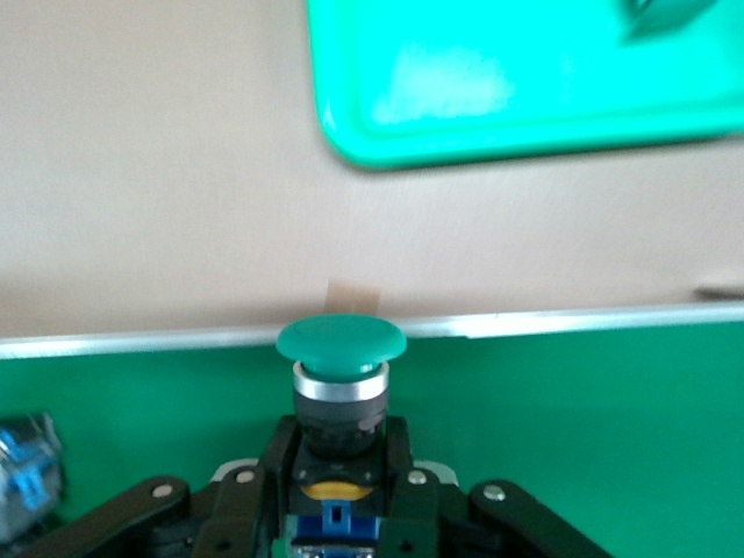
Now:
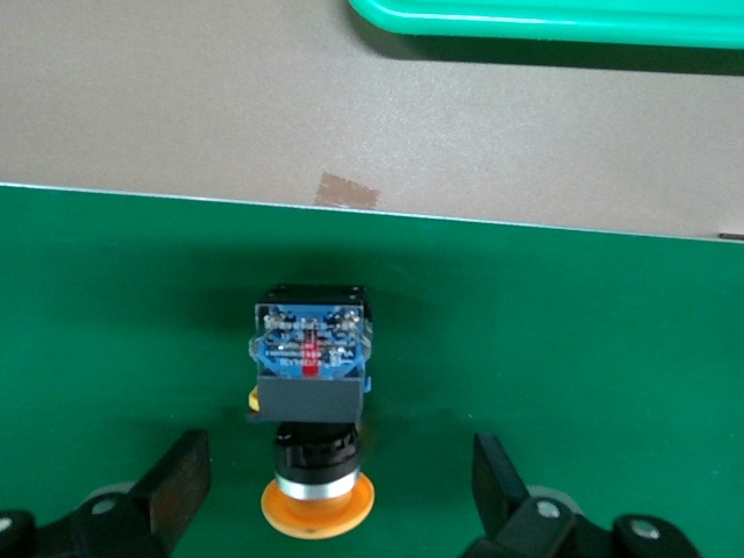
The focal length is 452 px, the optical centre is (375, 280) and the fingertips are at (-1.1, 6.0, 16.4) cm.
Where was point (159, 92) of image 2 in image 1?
[181, 232]
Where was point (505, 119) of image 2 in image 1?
[485, 216]
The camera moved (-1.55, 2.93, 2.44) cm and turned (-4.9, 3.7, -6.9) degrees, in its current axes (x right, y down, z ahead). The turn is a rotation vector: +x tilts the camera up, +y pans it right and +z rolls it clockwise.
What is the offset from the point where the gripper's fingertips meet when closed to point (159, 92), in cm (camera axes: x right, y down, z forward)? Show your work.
In image 1: (181, 232)
Lens distortion: small
With the camera's turn undone = (181, 232) rotated by (4.9, -3.7, 6.9) degrees = (152, 164)
Disparity in y = 164 − 92 = 72 px
Pixels from centre = 164 − 280 = -116 px
Depth = (focal length × move down − pixels from centre × move ahead) / disparity = (452 × 2.93 − (-116) × 2.44) / 72 = (1324.36 − (-283.04)) / 72 = 1607.4 / 72 = 22.3 cm
Right of the camera ≈ -10.7 cm
Down from the camera ≈ -9.4 cm
From the fingertips = (right, down, depth) − fingertips = (-10.7, -9.4, 22.3) − (-1.1, 6.0, 16.4) = (-9.6, -15.4, 5.9) cm
Between the fingers? no
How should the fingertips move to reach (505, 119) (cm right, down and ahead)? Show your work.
In image 1: (485, 216)
Lens distortion: small
With the camera's turn undone = (485, 216) rotated by (4.9, -3.7, 6.9) degrees = (465, 189)
Disparity in y = 189 − 119 = 70 px
Pixels from centre = 189 − 280 = -91 px
Depth = (focal length × move down − pixels from centre × move ahead) / disparity = (452 × 2.93 − (-91) × 2.44) / 70 = (1324.36 − (-222.04)) / 70 = 1546.4 / 70 = 22.1 cm
Right of the camera = (x − centre x) × depth / focal length = (505 − 375) × 22.1 / 452 = 6.4 cm
Down from the camera = (y − centre y) × depth / focal length = (119 − 280) × 22.1 / 452 = -7.9 cm
From the fingertips = (right, down, depth) − fingertips = (6.4, -7.9, 22.1) − (-1.1, 6.0, 16.4) = (7.5, -13.9, 5.7) cm
Between the fingers? no
